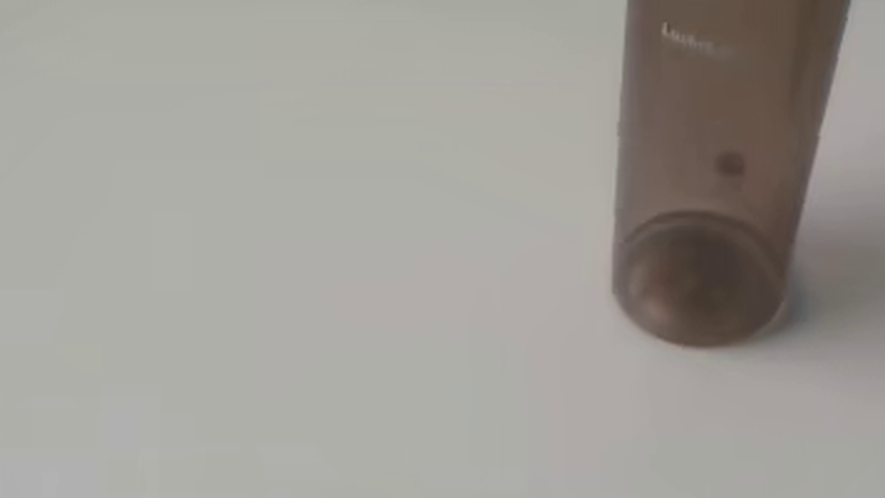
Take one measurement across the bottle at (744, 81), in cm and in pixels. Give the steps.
Real size ≈ 6.1 cm
Opposite edges: (623, 74), (831, 86)
Size in pixels = √((831 − 623)² + (86 − 74)²) = 208 px
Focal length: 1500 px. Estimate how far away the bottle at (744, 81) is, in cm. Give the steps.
Distance = focal length × real size / size in pixels = 1500 × 6.1 / 208 = 44.0 cm
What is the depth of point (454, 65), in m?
0.622
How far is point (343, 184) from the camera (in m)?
0.575
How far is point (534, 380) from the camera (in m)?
0.514
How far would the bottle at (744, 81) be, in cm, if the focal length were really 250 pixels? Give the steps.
Distance = focal length × real size / size in pixels = 250 × 6.1 / 208 = 7.3 cm
